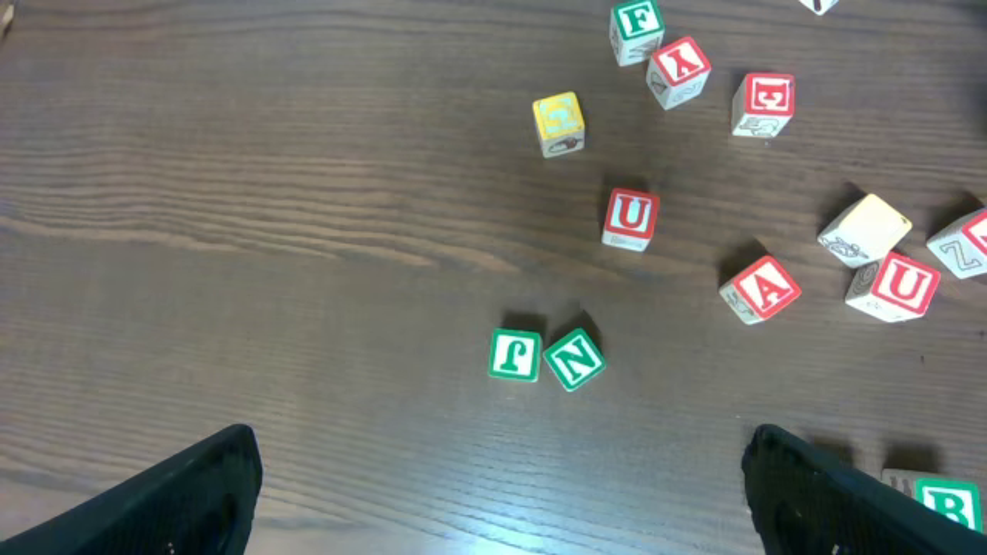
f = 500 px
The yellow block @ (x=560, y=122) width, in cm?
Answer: around 2.9 cm
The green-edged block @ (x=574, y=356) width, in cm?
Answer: around 2.8 cm
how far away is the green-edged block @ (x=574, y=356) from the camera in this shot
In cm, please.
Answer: around 30.9 cm
